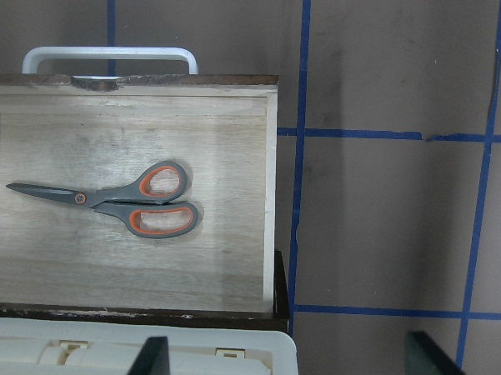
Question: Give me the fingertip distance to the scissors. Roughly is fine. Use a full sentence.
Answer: Right now, the scissors is 27 centimeters from the gripper tips.

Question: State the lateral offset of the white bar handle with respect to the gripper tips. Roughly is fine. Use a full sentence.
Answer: The TCP must translate sideways to align with the white bar handle, by 22 centimeters left.

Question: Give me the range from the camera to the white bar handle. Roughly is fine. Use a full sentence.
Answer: From the lens, the white bar handle is about 36 centimeters away.

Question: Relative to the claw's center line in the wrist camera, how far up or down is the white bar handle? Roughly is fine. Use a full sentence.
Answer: In the wrist view, the vertical jog that puts the tool tip in line with the white bar handle is 17 centimeters up.

